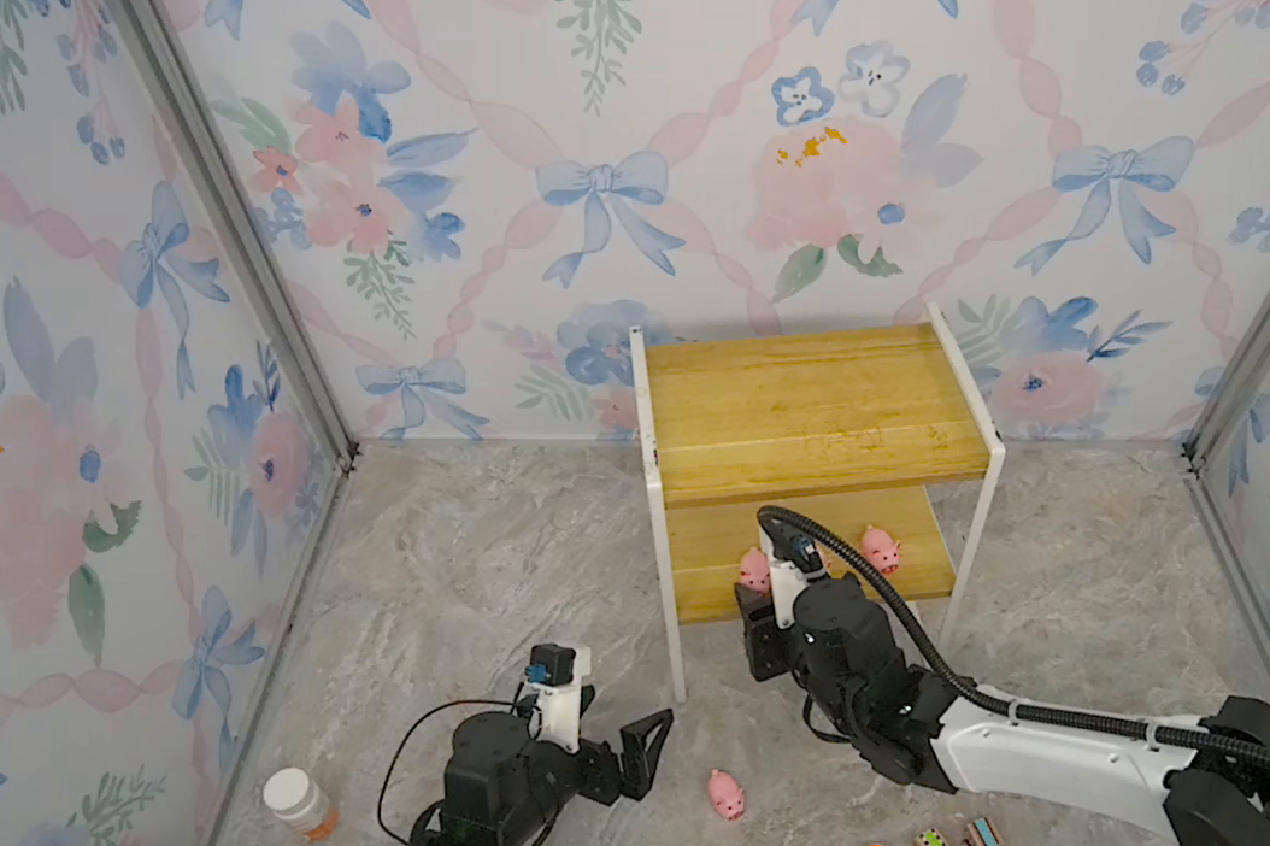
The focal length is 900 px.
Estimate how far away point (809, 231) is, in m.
1.017
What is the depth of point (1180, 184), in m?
0.969
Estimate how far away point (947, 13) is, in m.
0.843
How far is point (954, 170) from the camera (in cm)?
95.8
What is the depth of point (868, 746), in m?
0.671
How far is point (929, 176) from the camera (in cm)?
96.6
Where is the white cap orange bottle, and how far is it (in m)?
(292, 795), 0.836 m
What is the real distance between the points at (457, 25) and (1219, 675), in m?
1.038
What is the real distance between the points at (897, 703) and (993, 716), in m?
0.086
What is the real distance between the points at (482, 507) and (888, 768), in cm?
68.9
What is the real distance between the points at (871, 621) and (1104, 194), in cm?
62.3
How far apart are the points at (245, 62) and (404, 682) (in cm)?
64.5
